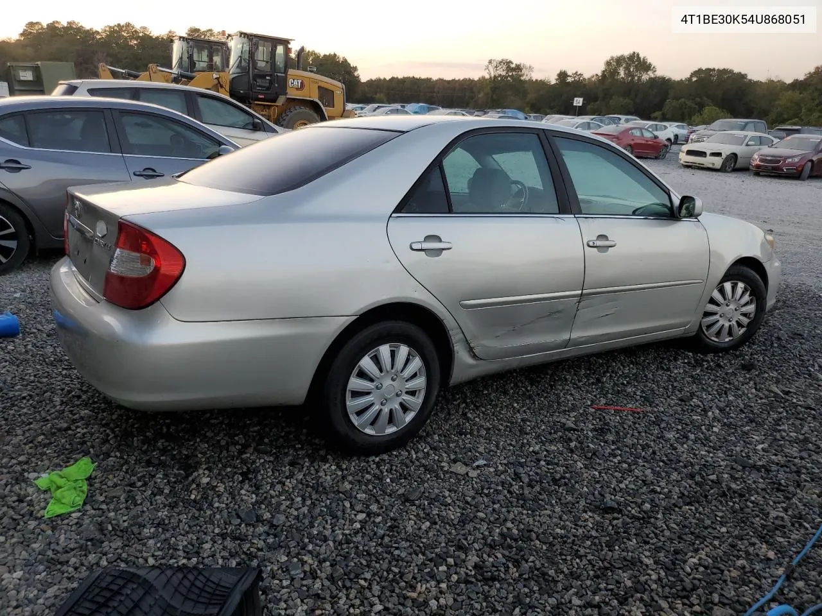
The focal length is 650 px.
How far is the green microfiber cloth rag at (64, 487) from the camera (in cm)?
278.9
